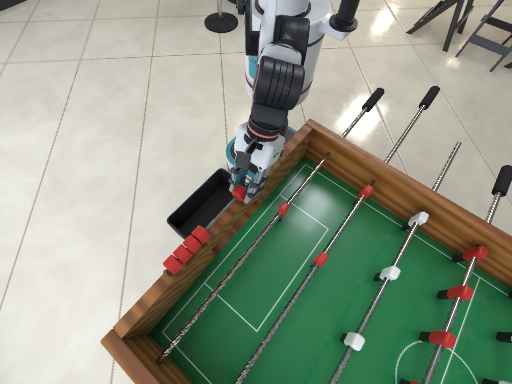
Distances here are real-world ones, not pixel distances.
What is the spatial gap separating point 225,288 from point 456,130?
2.201m

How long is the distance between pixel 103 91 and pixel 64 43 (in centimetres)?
80.7

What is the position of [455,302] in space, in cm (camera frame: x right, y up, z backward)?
(46.1, -25.5, -56.4)

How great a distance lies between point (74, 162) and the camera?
5.554 feet

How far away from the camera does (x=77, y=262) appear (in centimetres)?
139.5

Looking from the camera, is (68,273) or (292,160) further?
(68,273)

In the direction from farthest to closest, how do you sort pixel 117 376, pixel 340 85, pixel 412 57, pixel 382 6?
pixel 382 6 > pixel 412 57 > pixel 340 85 > pixel 117 376

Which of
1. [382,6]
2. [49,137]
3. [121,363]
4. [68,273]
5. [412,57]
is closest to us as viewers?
[121,363]

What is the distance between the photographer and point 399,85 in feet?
6.961

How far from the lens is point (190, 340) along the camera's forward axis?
0.591 meters

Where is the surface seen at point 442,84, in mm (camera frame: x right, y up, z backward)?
(1634, 942, -2141)

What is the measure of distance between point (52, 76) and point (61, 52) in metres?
0.319

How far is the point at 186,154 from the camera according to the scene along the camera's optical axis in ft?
5.726

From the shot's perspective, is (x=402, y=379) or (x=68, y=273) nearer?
(x=402, y=379)

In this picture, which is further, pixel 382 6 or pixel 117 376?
pixel 382 6

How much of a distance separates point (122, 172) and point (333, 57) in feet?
6.779

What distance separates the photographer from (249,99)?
2.003 meters

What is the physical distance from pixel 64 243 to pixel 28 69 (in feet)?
5.632

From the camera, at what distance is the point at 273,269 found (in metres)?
0.670

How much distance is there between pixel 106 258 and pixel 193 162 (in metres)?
0.789

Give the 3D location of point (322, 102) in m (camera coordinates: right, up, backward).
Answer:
(0.546, 0.735, -2.008)

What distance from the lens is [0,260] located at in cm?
139.0

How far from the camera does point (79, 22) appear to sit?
2.416 meters
